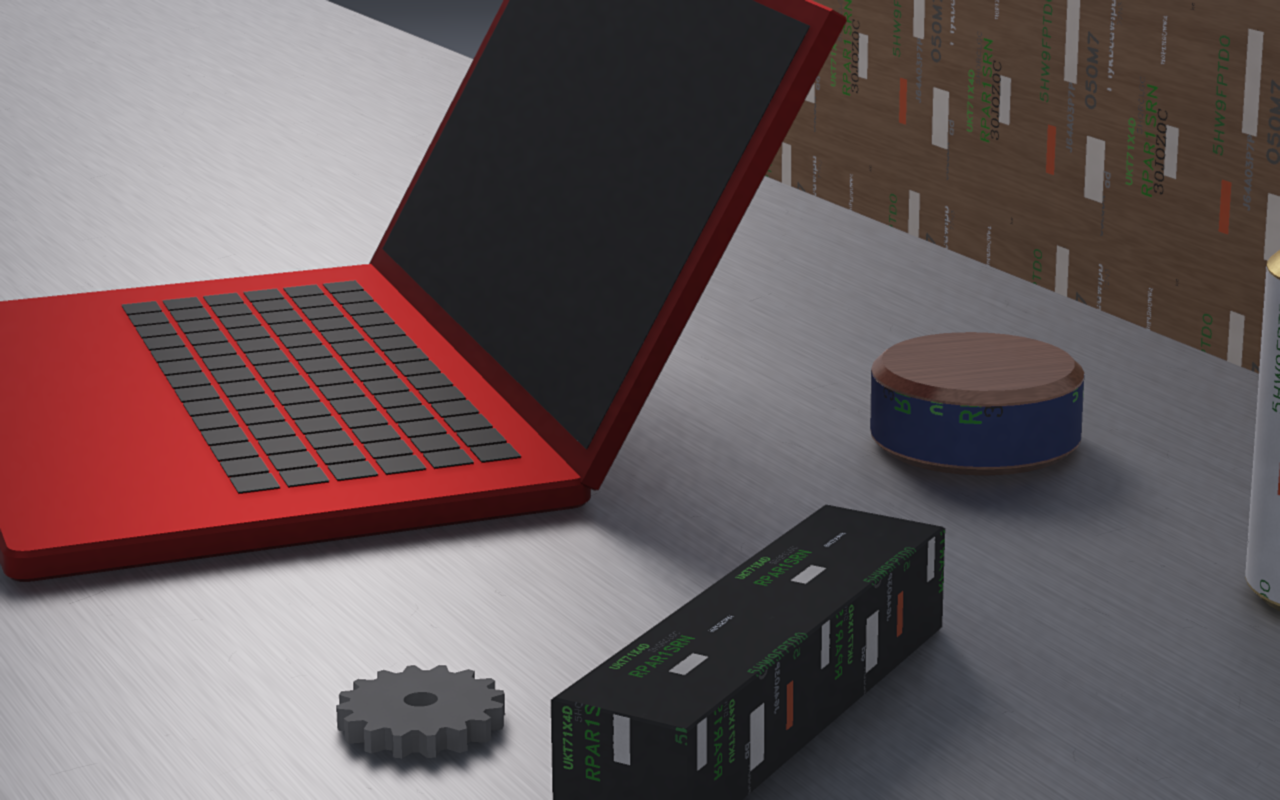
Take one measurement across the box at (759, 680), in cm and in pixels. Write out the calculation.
Real span ≈ 5.8 cm
Edges: (698, 594), (805, 744)
Span in the image = √((805 − 698)² + (744 − 594)²) = 184 px
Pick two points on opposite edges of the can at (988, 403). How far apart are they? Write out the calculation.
Real span ≈ 8.3 cm
Edges: (871, 400), (1082, 406)
Span in the image = √((1082 − 871)² + (406 − 400)²) = 211 px
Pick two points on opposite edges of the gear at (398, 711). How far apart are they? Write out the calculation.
Real span ≈ 5.2 cm
Edges: (336, 711), (504, 711)
Span in the image = 504 − 336 = 168 px
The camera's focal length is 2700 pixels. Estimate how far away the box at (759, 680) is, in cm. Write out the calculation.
Depth = focal length × real span / span in the image = 2700 × 5.8 / 184 = 85.1 cm
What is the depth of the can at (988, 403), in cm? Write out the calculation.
Depth = focal length × real span / span in the image = 2700 × 8.3 / 211 = 106.2 cm
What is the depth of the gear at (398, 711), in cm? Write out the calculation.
Depth = focal length × real span / span in the image = 2700 × 5.2 / 168 = 83.6 cm
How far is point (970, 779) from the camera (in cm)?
81.2
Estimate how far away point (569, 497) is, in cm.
102.6
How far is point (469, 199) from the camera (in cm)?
123.5
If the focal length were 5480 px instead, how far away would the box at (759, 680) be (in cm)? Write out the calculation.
Depth = focal length × real span / span in the image = 5480 × 5.8 / 184 = 172.7 cm
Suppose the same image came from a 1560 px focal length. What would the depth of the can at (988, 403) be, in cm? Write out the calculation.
Depth = focal length × real span / span in the image = 1560 × 8.3 / 211 = 61.4 cm
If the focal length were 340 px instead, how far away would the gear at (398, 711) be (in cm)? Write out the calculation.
Depth = focal length × real span / span in the image = 340 × 5.2 / 168 = 10.5 cm
